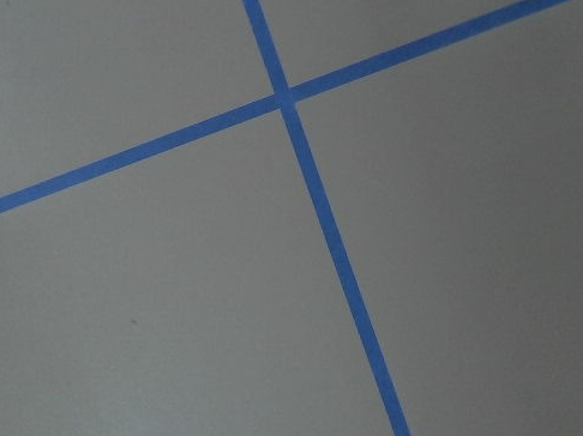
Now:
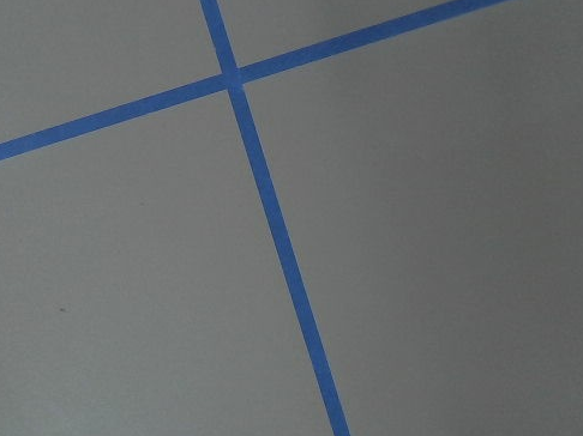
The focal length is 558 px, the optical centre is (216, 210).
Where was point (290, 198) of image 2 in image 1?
[346, 210]
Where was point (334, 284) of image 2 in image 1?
[392, 292]
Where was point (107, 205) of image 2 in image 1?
[171, 223]
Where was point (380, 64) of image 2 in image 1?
[431, 75]
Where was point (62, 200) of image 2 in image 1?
[130, 220]
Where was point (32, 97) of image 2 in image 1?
[100, 126]
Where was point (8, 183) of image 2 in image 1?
[82, 206]
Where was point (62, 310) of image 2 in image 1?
[134, 322]
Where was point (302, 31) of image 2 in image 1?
[351, 49]
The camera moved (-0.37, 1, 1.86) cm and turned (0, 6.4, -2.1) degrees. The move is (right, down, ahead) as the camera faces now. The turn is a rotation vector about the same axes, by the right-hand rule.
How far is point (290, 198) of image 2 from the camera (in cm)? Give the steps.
Match in image 1: (346, 210)
Lens distortion: small
Corrected for the turn = (346, 210) rotated by (0, -6.4, 2.1) degrees = (282, 214)
Parallax in y = 214 - 198 = 16 px
Pixels from centre = 214 - 210 = 4 px
Depth = (focal length × move down - pixels from centre × move ahead) / parallax = (558 × 1 - 4 × 1.86) / 16 = (558 - 7.44) / 16 = 550.56 / 16 = 34.4 cm
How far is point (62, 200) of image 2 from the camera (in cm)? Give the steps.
Match in image 1: (130, 220)
Lens distortion: small
Corrected for the turn = (130, 220) rotated by (0, -6.4, 2.1) degrees = (64, 216)
Parallax in y = 216 - 200 = 16 px
Pixels from centre = 216 - 210 = 6 px
Depth = (focal length × move down - pixels from centre × move ahead) / parallax = (558 × 1 - 6 × 1.86) / 16 = (558 - 11.16) / 16 = 546.84 / 16 = 34.2 cm
